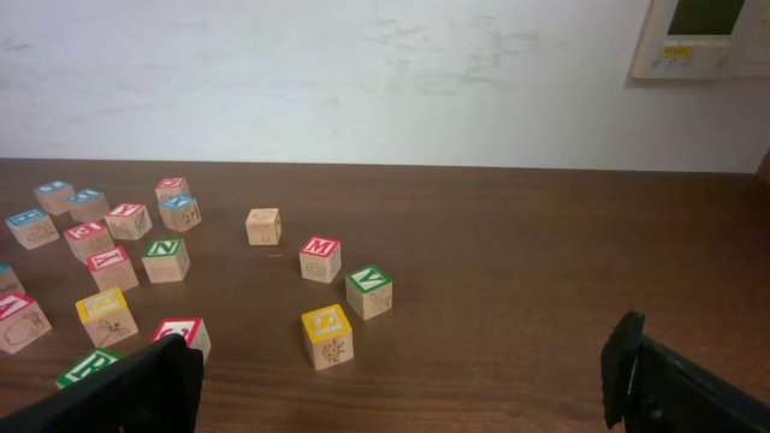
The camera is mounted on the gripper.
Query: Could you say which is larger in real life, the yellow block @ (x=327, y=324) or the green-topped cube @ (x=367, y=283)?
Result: The green-topped cube
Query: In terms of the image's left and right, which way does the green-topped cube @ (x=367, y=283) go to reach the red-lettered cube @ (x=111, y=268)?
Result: Left
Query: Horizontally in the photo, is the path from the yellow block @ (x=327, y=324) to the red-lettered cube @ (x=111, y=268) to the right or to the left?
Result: Left
